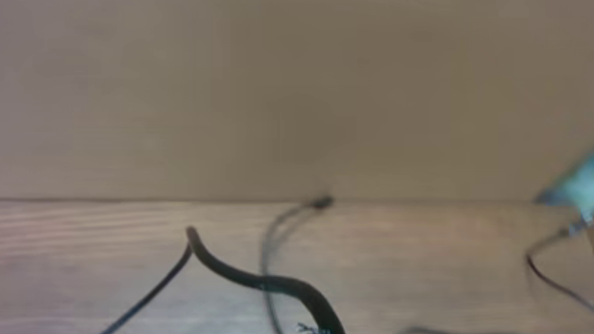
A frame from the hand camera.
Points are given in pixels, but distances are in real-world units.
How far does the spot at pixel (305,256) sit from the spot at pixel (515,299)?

Somewhere around 25.5 cm.

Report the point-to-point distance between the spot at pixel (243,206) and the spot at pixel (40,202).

Estimated: 22.0 cm.

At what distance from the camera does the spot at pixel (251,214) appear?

Approximately 57.2 cm.

